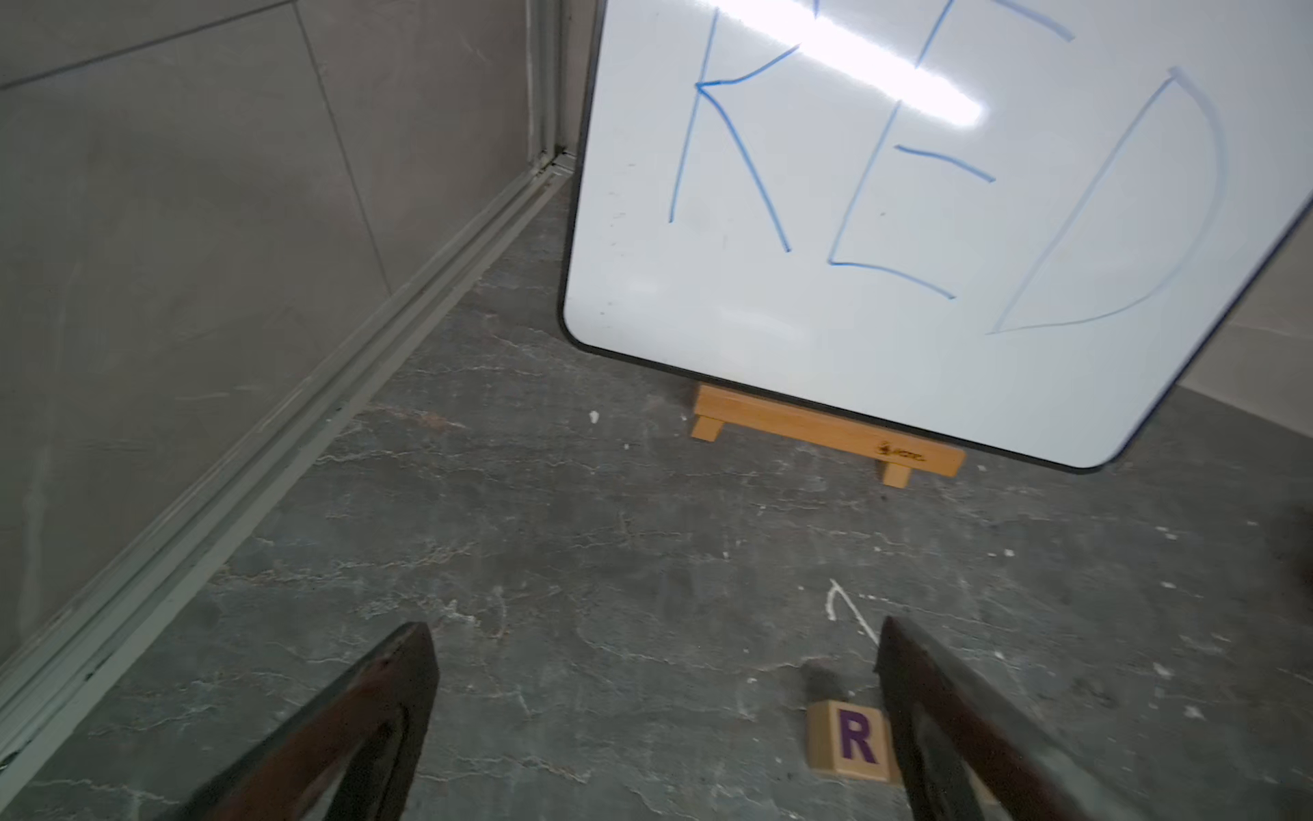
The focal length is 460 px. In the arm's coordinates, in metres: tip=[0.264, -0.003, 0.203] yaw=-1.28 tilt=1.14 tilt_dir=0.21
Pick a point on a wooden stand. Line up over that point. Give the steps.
Wooden stand: pixel (905, 451)
Where the gripper would land: (586, 730)
Offset right in the picture ≈ 0.201 m
Offset up in the picture ≈ 0.148 m
Picture right, in the arm's axes = (cos(yaw), sin(yaw)) = (cos(-1.28), sin(-1.28)) = (0.287, -0.958)
Picture up, in the arm's axes = (-sin(yaw), cos(yaw)) = (0.958, 0.287)
Move = offset right × picture right + offset up × picture up = 0.201 × (0.287, -0.958) + 0.148 × (0.958, 0.287) = (0.199, -0.150) m
New position = tip + move = (0.264, -0.003) + (0.199, -0.150) = (0.463, -0.153) m
Distance to move = √(0.199² + (-0.150)²) = 0.249 m
Lined up before the move (within 0.02 m)? 0.249 ≥ 0.02, so no
